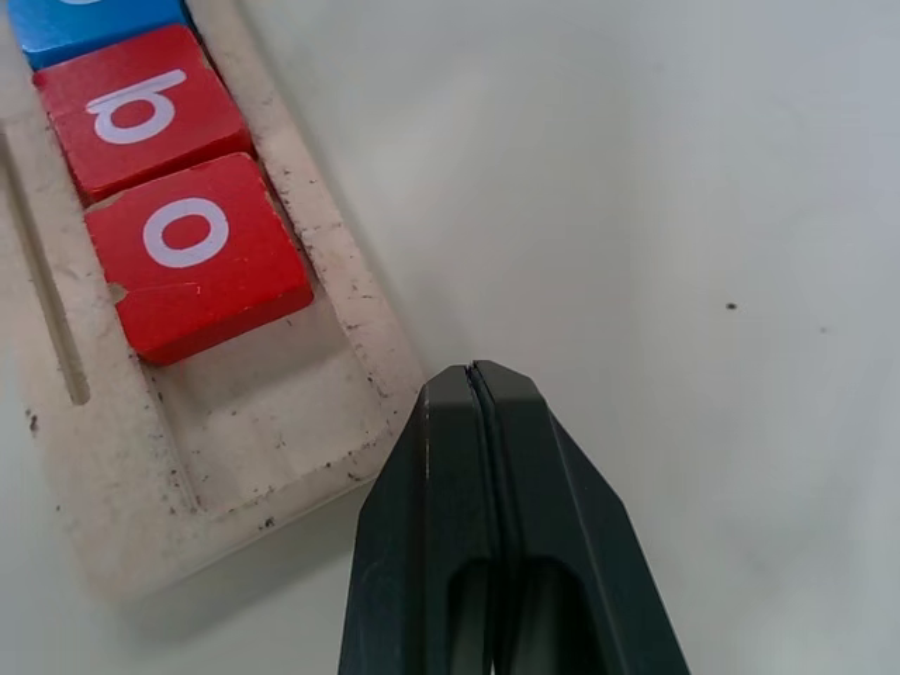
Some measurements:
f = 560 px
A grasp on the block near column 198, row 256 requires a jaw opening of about 3.3 cm.
